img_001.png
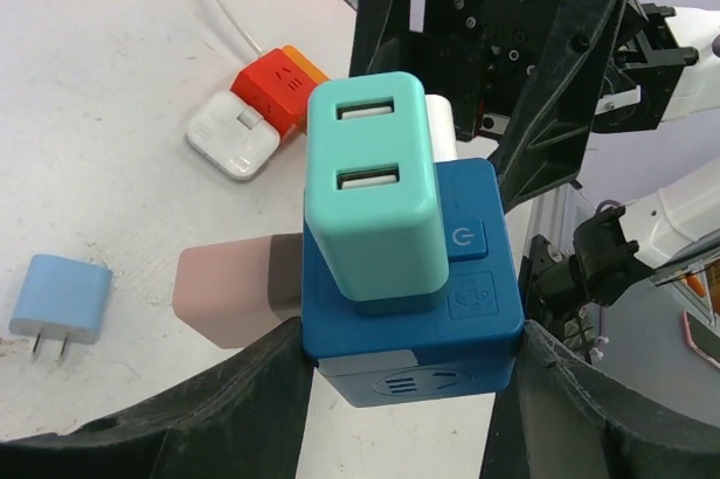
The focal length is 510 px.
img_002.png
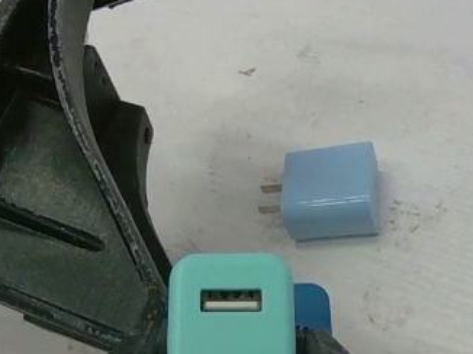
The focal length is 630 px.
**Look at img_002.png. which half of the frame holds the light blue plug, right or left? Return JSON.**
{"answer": "right"}

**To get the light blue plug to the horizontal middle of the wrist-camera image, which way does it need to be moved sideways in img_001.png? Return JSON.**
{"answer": "right"}

